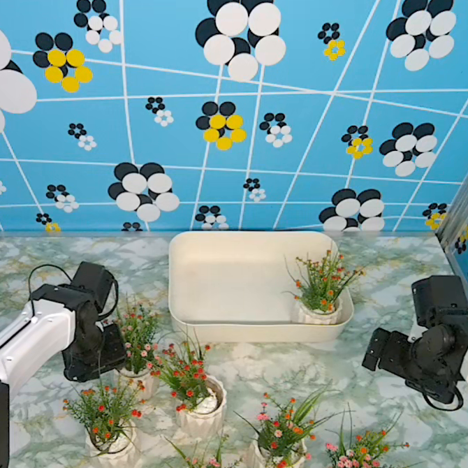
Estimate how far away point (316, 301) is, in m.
0.95
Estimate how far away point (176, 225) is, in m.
1.25
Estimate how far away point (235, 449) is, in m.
0.90
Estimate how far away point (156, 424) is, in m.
0.93
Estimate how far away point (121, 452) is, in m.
0.82
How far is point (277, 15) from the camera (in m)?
0.89
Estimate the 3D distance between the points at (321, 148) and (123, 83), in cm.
43.4
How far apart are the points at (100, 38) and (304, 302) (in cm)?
61.0
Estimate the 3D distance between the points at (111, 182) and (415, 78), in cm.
64.5
